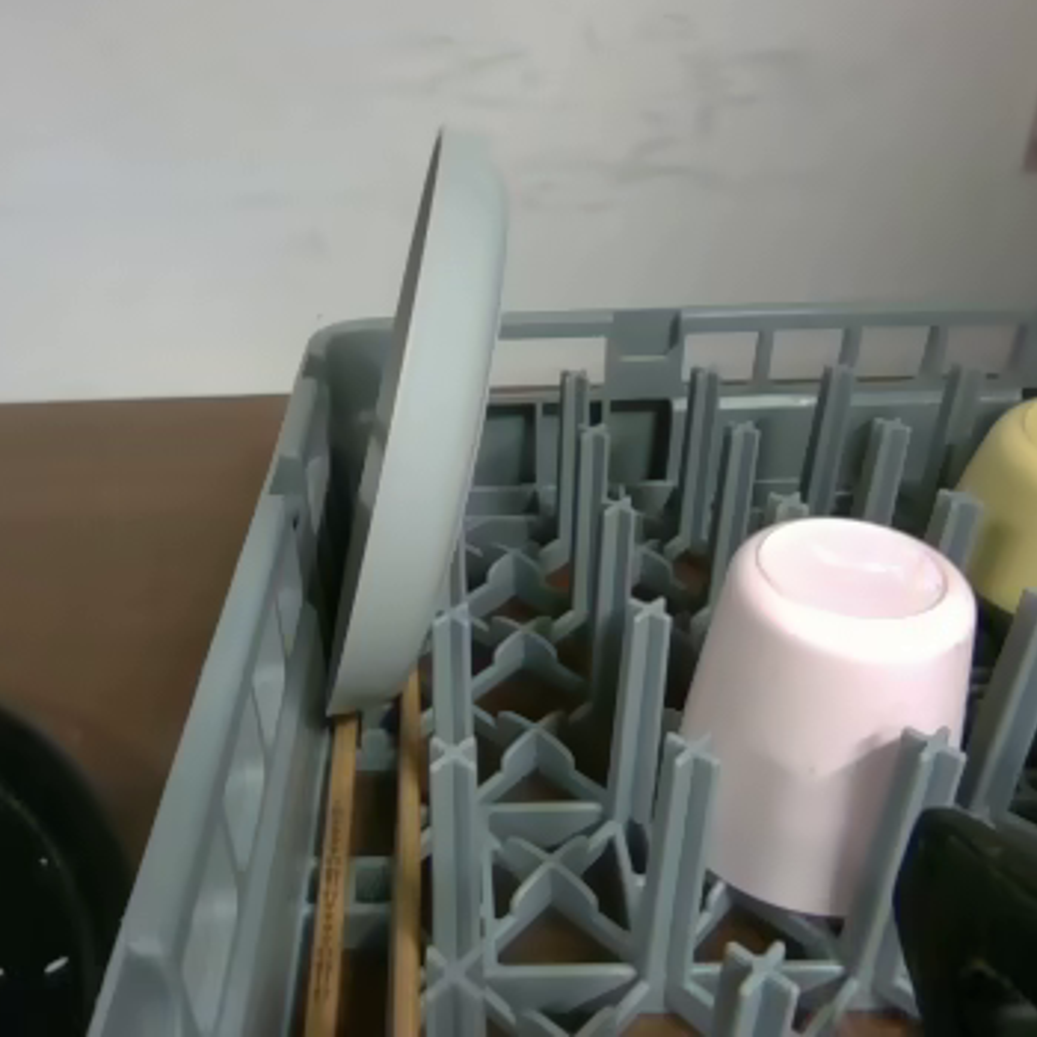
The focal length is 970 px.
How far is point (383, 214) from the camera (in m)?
0.582
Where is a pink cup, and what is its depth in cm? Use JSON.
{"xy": [837, 650], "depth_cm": 21.6}
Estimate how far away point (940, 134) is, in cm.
55.6
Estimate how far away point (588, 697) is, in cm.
34.4
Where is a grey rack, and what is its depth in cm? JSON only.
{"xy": [647, 460], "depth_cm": 46.6}
